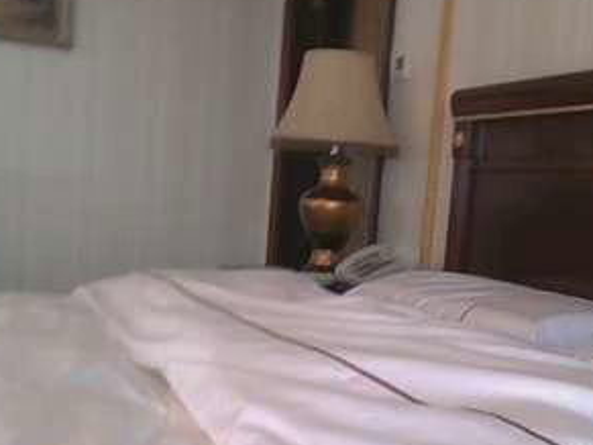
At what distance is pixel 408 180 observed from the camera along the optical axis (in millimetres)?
2635

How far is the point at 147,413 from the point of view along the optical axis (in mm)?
906

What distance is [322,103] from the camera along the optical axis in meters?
2.57

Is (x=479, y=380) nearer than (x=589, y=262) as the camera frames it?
Yes

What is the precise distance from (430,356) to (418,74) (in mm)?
1968

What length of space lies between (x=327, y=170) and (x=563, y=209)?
992 mm

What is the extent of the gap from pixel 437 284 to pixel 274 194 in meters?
2.13

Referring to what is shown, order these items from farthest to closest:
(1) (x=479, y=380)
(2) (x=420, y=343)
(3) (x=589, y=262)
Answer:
(3) (x=589, y=262)
(2) (x=420, y=343)
(1) (x=479, y=380)

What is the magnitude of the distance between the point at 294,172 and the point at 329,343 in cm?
293.6

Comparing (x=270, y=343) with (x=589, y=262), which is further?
(x=589, y=262)

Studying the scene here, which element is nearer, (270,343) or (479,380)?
(479,380)

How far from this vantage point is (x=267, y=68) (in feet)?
12.84

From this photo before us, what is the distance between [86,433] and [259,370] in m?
0.18

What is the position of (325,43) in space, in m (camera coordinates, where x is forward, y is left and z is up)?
(3.732, -0.138, 0.804)

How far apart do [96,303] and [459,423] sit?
3.457ft

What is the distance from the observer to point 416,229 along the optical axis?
2.56m

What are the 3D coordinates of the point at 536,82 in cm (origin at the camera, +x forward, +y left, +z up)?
(194.9, -59.1, 34.3)

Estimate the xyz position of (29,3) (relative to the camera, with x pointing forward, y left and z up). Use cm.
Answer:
(353.0, 108.9, 89.5)

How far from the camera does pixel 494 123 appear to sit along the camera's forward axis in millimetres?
2148

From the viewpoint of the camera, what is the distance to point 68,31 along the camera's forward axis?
3588mm

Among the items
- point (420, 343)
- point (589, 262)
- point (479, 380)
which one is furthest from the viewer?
point (589, 262)

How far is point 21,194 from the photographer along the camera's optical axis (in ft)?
11.67

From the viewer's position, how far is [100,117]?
3.66 m
